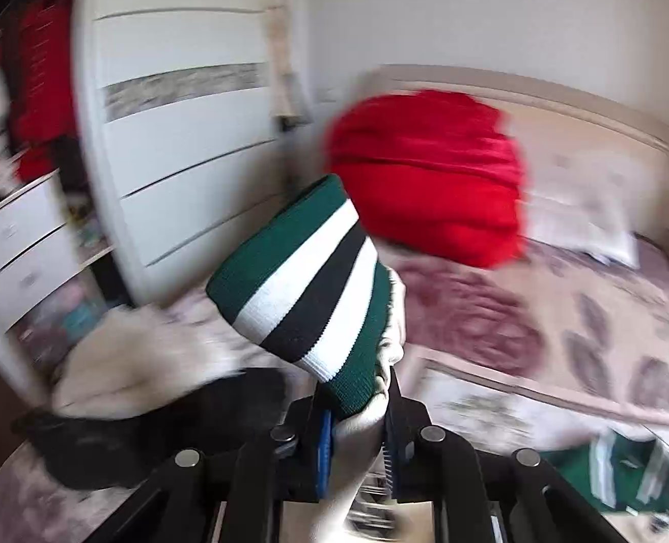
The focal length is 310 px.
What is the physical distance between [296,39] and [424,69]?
70.8cm

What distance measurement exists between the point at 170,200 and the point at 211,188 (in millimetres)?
205

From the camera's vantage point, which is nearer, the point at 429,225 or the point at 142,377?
the point at 142,377

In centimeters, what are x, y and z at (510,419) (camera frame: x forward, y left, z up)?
(37.7, -26.5, -22.2)

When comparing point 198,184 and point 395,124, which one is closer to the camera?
point 395,124

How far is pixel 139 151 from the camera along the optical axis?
0.903m

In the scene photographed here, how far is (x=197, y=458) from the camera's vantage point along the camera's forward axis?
6.5 centimetres

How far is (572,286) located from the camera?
0.641 m

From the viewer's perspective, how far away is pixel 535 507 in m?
0.041

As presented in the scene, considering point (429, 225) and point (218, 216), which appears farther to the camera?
point (218, 216)

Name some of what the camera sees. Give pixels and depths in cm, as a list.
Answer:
- bed [606, 312]: 54.0 cm

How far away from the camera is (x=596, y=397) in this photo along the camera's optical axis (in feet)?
1.215

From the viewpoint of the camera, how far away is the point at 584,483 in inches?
9.45

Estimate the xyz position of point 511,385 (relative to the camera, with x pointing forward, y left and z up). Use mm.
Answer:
(433, -294, -187)

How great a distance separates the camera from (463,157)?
0.681m

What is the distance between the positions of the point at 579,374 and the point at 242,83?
155.1 cm

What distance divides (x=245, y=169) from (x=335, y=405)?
142.4 centimetres

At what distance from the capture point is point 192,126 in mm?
1051
